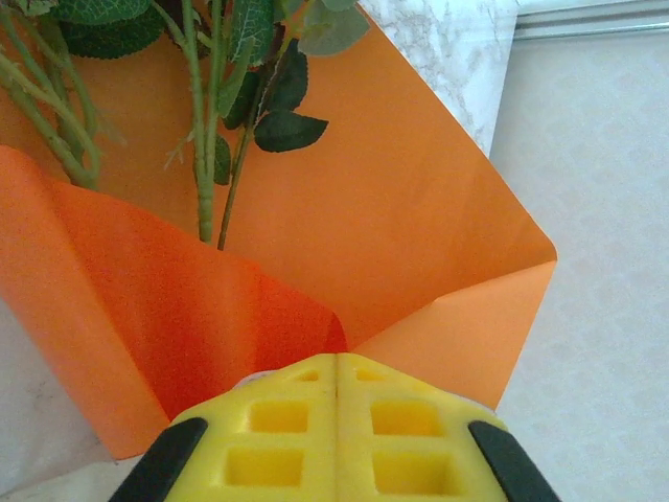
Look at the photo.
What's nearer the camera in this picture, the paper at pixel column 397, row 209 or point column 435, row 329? point column 435, row 329
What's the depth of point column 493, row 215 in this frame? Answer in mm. 214
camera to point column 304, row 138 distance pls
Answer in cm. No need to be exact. 22
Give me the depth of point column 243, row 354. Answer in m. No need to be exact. 0.19
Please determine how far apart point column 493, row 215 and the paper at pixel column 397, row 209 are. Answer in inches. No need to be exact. 2
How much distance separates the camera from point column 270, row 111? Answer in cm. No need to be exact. 22
